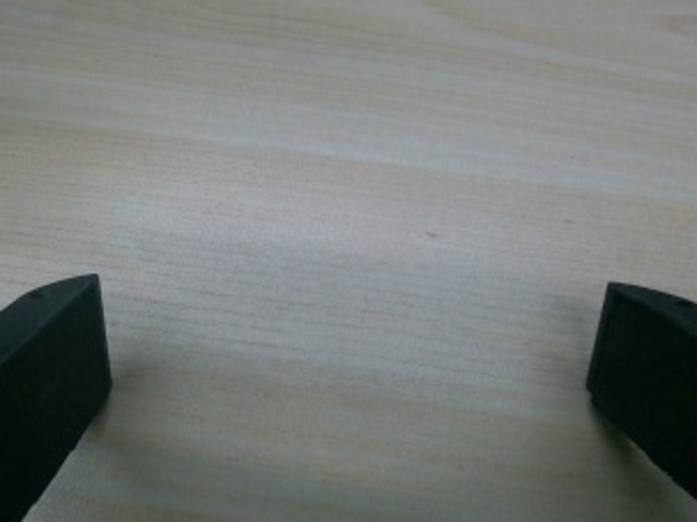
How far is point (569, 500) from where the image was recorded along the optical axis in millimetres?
126

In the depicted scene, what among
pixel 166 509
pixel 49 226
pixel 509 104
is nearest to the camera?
pixel 166 509

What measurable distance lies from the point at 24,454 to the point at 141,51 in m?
0.163

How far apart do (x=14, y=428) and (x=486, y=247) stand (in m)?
0.132

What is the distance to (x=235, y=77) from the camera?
18.3 cm

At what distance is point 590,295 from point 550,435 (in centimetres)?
4.5

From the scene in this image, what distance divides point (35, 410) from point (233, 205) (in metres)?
0.096

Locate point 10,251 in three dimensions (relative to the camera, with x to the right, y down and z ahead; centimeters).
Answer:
(-10.2, -0.3, 14.0)

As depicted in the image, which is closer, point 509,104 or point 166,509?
point 166,509

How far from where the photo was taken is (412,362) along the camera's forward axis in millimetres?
138

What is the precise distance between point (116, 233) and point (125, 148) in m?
0.034

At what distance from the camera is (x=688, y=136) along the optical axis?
0.190 m

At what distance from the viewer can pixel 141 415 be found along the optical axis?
0.123 meters

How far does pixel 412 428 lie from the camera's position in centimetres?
13.0

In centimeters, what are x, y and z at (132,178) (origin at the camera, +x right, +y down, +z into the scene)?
(-7.1, -2.7, 15.7)

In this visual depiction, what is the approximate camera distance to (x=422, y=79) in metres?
0.191

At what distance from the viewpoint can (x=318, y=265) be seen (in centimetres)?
14.9

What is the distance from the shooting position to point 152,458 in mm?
119

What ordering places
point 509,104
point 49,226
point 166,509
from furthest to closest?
point 509,104
point 49,226
point 166,509

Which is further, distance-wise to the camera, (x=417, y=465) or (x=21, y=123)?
(x=21, y=123)

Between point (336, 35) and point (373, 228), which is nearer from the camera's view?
point (373, 228)

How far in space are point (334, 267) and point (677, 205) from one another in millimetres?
116

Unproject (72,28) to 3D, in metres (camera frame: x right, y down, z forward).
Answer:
(-0.109, -0.092, 0.187)
